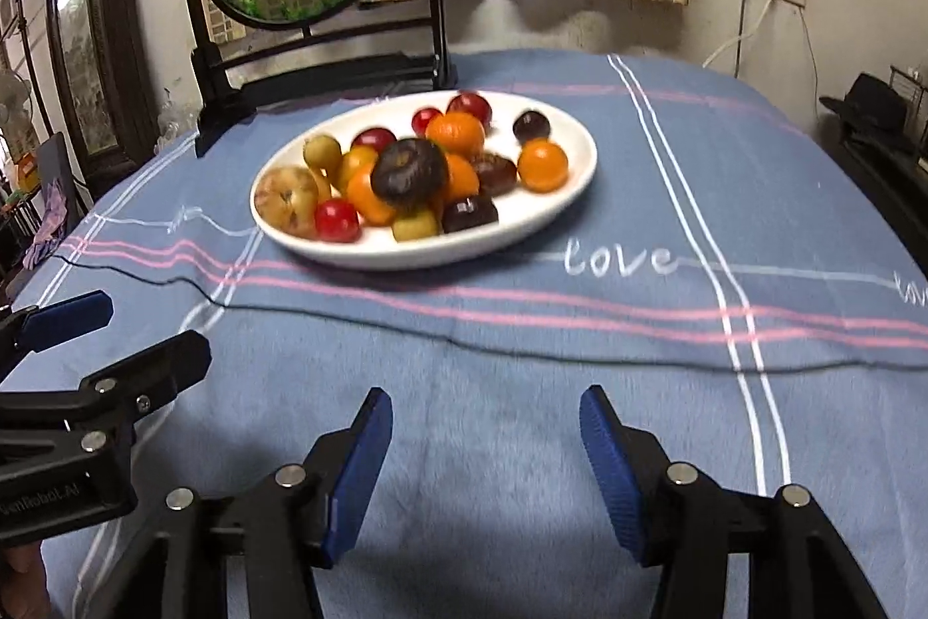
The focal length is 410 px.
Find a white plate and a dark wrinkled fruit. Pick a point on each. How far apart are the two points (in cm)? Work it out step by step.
White plate: at (528, 219), depth ≈ 20.5 cm
Dark wrinkled fruit: at (477, 210), depth ≈ 22.0 cm
Offset in the image plane ≈ 2.7 cm
Depth offset = 22.0 − 20.5 = 1.5 cm
Straight-line distance = √(offset in the image plane² + depth offset²) = √(2.7² + 1.5²) = 3.1 cm
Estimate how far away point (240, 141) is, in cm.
41.5
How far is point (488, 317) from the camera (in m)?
0.203
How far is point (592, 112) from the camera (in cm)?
36.6
